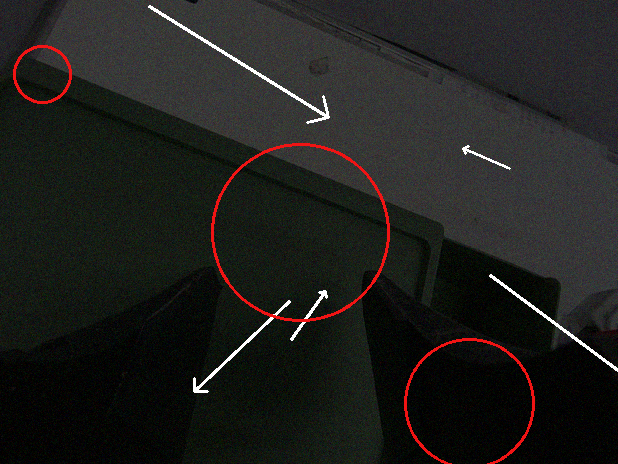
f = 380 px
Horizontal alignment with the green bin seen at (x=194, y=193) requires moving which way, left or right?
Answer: left
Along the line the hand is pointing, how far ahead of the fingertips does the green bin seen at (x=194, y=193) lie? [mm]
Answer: approx. 31 millimetres
